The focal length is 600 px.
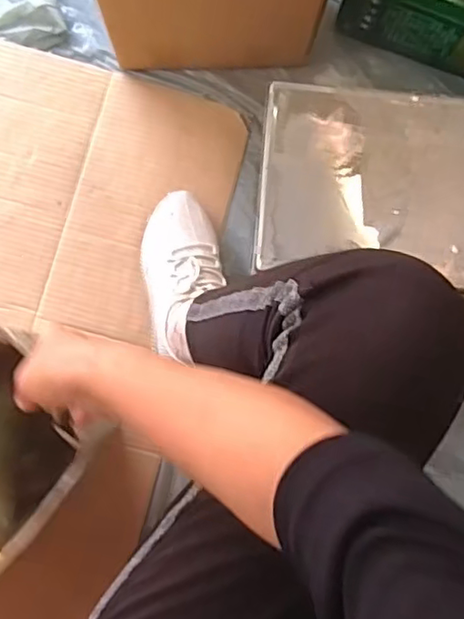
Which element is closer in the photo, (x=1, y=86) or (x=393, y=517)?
(x=393, y=517)

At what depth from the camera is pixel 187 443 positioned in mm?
320

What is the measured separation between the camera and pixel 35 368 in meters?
0.419

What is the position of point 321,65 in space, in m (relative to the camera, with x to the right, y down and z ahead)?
(0.120, -0.330, 0.781)

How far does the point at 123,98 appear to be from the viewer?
0.785m

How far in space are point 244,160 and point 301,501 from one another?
0.606 metres

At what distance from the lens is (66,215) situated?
30.61 inches

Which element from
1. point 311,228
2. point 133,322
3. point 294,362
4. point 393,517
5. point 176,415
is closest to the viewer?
point 393,517

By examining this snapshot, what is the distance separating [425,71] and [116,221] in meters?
0.474

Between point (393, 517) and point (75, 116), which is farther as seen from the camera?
point (75, 116)

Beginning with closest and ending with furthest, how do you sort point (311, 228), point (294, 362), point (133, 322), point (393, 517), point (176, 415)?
point (393, 517), point (176, 415), point (294, 362), point (311, 228), point (133, 322)

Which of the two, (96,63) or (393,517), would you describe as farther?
(96,63)

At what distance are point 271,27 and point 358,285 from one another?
53.4 centimetres

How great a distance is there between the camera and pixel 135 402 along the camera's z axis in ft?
1.148

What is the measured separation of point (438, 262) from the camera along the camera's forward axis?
68.3 centimetres

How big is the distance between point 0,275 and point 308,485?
0.616 m

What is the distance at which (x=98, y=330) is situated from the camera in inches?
30.03

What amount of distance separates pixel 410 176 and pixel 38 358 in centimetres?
48.1

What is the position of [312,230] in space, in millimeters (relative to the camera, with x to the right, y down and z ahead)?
(89, -89, 660)

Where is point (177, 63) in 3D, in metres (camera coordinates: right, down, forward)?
(-0.075, -0.339, 0.791)

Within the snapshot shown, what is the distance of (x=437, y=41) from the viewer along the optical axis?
74.2 centimetres

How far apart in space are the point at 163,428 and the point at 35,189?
55.1 cm

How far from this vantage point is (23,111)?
78.0cm
